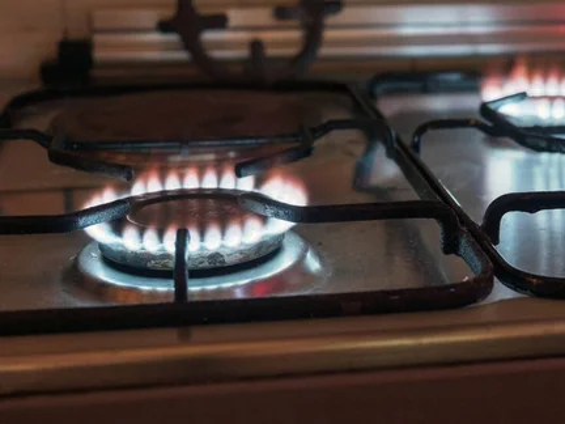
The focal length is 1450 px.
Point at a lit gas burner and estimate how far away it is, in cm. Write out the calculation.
Position in the image: (212, 237)
Edge pixels: (81, 253), (298, 237)
Apparent size = sqrt((298 - 81)**2 + (253 - 237)**2) = 218 px
Actual size ~ 10.8 cm
Depth = focal length * actual size / apparent size = 1450 * 10.8 / 218 = 71.8 cm
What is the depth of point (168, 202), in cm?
77.5
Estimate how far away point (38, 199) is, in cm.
84.1
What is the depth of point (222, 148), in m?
0.927
